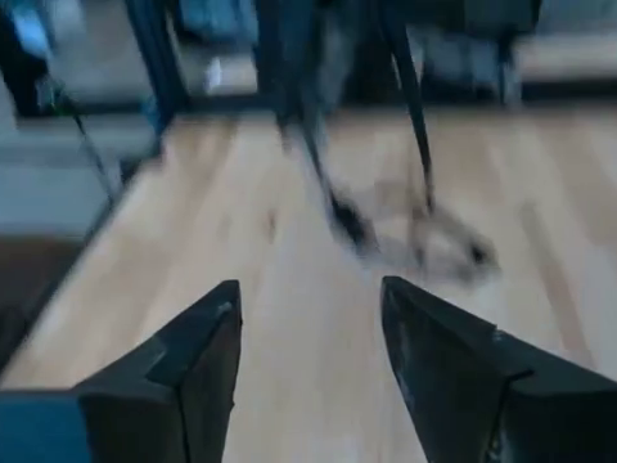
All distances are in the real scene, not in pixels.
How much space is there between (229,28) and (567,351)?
29.4 centimetres

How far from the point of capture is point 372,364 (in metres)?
0.291

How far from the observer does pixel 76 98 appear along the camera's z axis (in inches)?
24.64

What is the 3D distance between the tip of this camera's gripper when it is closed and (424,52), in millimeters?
165

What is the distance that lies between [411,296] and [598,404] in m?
0.047

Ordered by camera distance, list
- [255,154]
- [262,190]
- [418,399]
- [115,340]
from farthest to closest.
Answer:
[255,154] > [262,190] > [115,340] > [418,399]

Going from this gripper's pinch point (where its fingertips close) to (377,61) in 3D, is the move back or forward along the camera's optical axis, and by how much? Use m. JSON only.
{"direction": "forward", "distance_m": 0.093}

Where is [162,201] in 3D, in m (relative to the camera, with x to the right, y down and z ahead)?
(-0.161, -0.033, 0.447)

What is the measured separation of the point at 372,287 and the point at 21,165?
2.101 m

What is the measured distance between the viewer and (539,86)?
0.521m

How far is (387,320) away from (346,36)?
5.52 inches

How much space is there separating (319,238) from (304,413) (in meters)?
0.161

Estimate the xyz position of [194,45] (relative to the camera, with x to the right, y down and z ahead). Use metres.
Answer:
(-0.068, -0.111, 0.243)

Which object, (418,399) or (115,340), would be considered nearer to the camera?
(418,399)

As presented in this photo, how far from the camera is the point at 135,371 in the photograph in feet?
0.191

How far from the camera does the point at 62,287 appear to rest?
364 millimetres

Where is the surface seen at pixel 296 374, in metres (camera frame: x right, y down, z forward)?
(-0.009, 0.099, 0.289)

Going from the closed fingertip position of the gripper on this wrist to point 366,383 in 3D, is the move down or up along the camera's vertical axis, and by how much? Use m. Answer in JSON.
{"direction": "down", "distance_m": 0.083}

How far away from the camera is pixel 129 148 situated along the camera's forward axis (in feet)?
1.755

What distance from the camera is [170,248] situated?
1.283 feet

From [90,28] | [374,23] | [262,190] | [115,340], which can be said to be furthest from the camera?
[90,28]

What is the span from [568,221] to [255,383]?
296 millimetres

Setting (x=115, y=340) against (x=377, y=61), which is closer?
(x=377, y=61)

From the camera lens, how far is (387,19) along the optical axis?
0.193 metres

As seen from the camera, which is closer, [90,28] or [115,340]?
[115,340]

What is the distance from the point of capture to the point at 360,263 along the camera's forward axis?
359 millimetres

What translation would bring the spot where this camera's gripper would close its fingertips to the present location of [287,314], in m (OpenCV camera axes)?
(-0.018, 0.047, 0.217)
